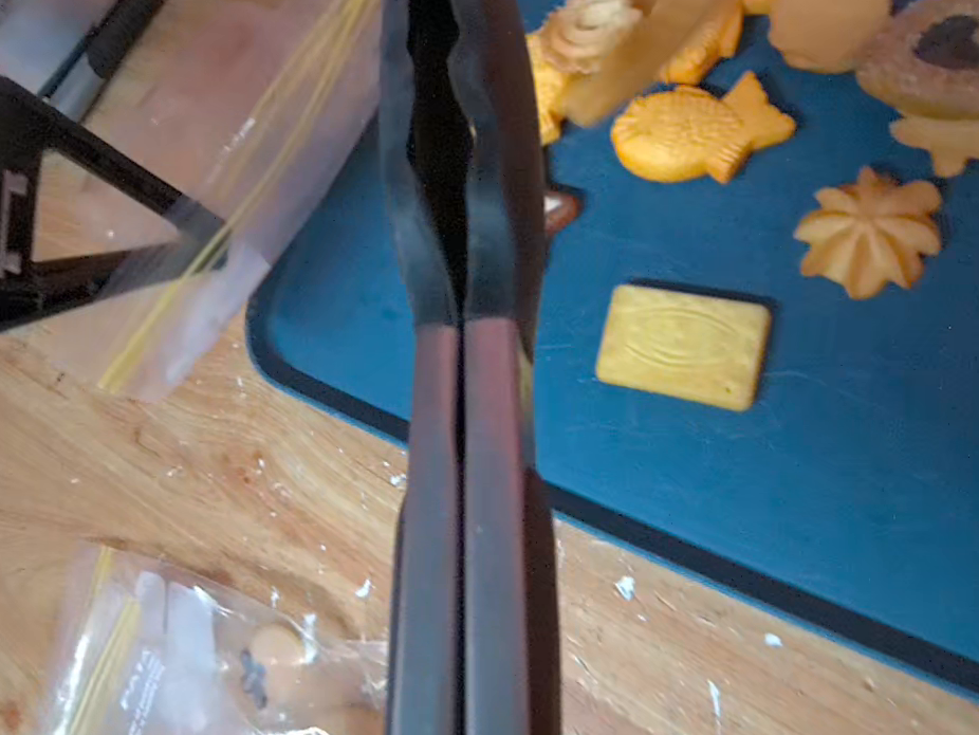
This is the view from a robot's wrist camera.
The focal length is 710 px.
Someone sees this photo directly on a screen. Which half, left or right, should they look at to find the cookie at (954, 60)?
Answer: right
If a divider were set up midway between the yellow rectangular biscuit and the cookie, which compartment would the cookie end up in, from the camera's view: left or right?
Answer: right
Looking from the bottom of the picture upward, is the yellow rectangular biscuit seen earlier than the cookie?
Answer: yes
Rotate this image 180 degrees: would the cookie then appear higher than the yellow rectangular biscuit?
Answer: no
